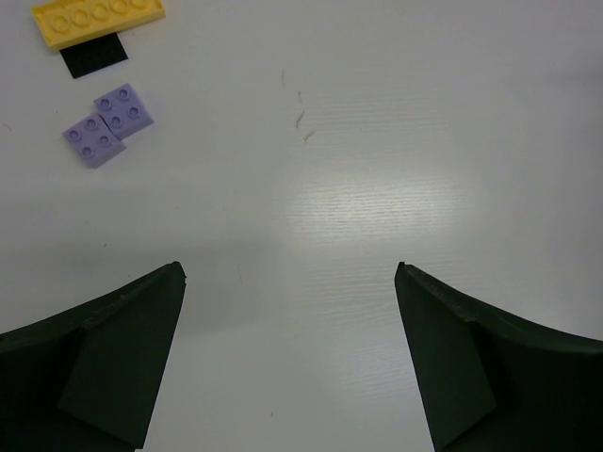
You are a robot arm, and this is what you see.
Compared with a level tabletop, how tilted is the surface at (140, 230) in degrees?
0
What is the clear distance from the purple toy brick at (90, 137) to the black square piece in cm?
4.0
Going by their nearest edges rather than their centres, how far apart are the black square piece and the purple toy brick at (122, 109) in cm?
2.8
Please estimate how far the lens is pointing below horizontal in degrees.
82
